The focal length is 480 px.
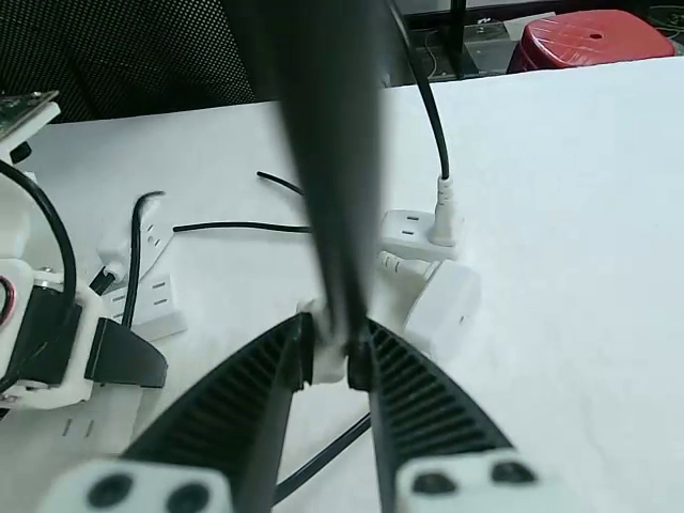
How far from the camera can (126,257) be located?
283mm

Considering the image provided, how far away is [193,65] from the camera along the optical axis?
500mm

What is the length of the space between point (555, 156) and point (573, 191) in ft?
0.111

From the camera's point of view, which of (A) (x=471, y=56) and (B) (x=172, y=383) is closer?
(B) (x=172, y=383)

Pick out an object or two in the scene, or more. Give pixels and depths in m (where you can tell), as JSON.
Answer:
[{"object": "white socket", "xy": [408, 227], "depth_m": 0.276}, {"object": "plug", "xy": [446, 208], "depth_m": 0.253}, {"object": "thick black cord", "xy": [322, 160]}]

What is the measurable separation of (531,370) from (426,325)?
0.185 feet

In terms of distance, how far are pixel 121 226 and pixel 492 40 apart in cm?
127.8

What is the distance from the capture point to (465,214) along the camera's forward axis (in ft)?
0.982

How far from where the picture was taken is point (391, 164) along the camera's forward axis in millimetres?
337

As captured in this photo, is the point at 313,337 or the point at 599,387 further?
the point at 599,387

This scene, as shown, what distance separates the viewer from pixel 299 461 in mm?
218

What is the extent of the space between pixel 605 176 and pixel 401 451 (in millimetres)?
283

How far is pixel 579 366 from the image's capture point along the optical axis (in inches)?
9.01

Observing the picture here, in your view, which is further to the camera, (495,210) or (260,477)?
(495,210)

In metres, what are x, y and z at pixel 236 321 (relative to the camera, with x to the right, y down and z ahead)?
(-0.055, 0.040, 0.270)

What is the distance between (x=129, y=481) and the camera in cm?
7.3

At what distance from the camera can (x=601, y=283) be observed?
0.839 ft

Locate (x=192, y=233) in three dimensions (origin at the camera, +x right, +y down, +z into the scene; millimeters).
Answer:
(-94, -10, 319)
